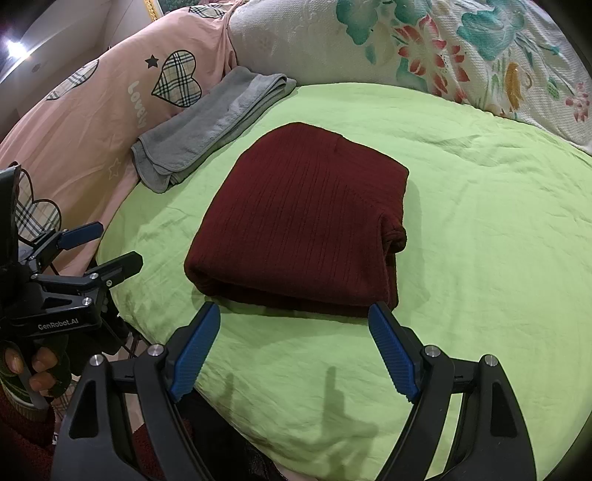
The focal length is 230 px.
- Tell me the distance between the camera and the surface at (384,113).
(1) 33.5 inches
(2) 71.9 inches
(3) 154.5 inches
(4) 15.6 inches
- 4
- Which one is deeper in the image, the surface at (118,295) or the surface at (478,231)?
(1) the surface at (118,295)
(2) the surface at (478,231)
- 1
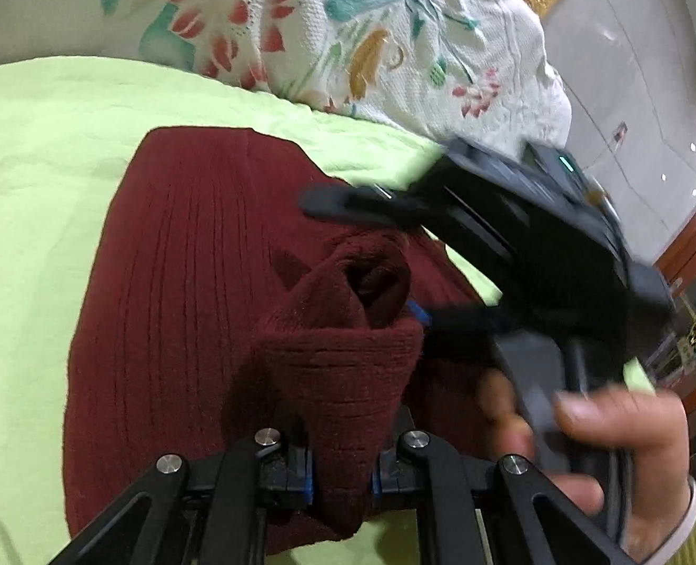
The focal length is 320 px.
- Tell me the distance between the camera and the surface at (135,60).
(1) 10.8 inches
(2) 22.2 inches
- 1
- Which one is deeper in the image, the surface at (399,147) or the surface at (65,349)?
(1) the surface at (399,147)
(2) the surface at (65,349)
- 1
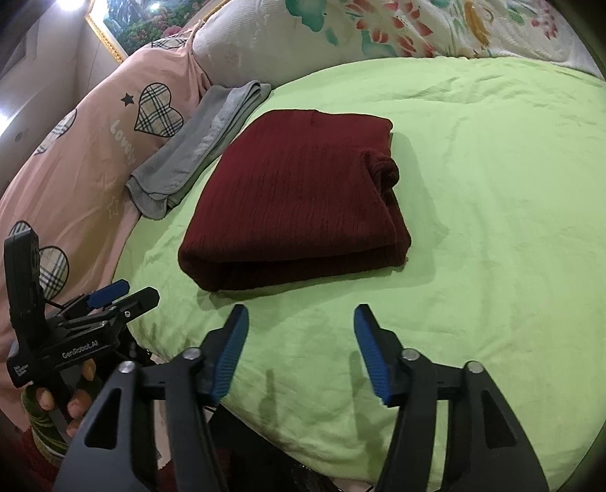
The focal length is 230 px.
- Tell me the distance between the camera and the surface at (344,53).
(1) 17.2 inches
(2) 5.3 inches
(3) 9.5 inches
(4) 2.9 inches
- 1
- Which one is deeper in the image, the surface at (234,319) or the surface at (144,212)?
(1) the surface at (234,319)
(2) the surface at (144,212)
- 2
